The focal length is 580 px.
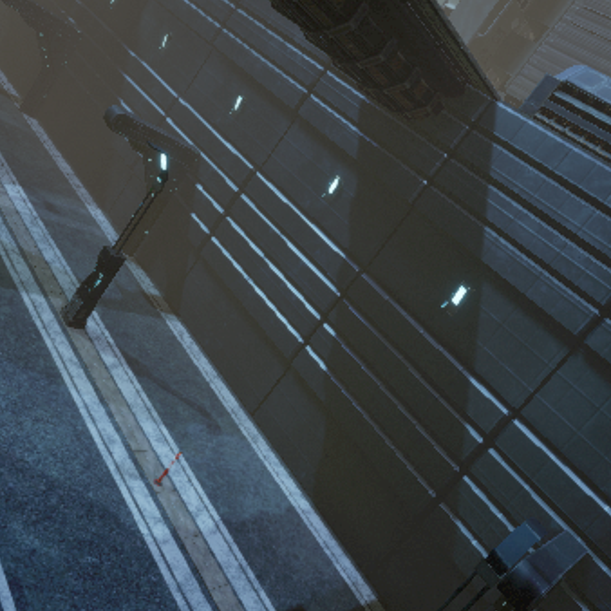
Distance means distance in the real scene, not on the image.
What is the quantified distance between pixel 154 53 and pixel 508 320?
776 inches

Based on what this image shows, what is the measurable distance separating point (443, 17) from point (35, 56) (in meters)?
26.9

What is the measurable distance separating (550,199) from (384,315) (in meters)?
5.34

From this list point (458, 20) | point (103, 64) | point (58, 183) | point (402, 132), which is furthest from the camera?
point (458, 20)

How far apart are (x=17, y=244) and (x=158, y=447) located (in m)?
8.58

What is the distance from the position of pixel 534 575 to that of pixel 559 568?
1.15 metres

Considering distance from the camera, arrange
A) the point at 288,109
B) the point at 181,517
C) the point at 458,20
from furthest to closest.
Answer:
the point at 458,20 > the point at 288,109 > the point at 181,517

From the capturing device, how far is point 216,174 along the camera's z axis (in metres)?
21.4

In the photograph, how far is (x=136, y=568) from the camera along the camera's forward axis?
447 inches

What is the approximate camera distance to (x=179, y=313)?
70.7ft

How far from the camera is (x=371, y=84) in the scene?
15.0m

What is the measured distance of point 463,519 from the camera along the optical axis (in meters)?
13.9

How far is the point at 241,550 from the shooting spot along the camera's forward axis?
13.4 m

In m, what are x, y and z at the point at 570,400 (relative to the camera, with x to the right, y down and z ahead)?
(6.20, 2.21, 13.03)

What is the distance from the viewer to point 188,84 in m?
23.7

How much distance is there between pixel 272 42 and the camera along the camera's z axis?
68.6ft

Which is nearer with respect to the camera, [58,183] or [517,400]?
[517,400]

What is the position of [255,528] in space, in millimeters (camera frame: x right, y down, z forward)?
(-1153, 5450, 14362)

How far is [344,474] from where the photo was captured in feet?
53.4

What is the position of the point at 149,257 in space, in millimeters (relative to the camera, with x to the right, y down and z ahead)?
(-6004, -1886, 23180)

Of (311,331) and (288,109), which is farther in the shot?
(288,109)

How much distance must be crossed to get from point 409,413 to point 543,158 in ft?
24.5

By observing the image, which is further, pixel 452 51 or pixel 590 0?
pixel 590 0
